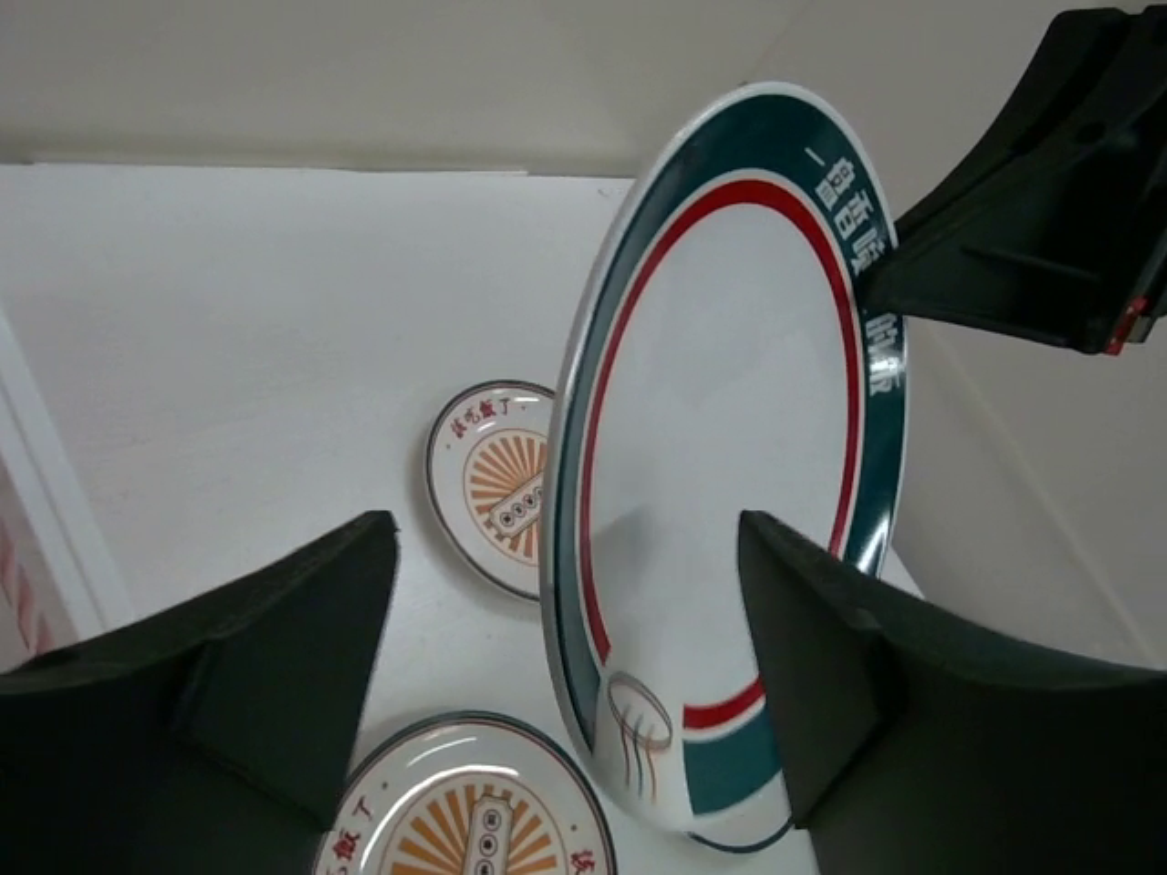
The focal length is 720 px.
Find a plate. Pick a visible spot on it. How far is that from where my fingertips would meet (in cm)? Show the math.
Where the fingertips would meet: at (560, 525), depth ≈ 14.9 cm
Plate: at (726, 381), depth ≈ 18.7 cm
Ahead = object depth - fingertip depth = 18.7 - 14.9 = 3.8 cm
Right of the fingertips ≈ 4.2 cm
Down from the fingertips ≈ -3.3 cm
Distance = sqrt(ahead^2 + right^2 + down^2) = sqrt(3.8^2 + 4.2^2 + (-3.3)^2) = 6.6 cm
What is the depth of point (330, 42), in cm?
48.2
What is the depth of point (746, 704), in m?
0.192
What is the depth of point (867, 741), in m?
0.081
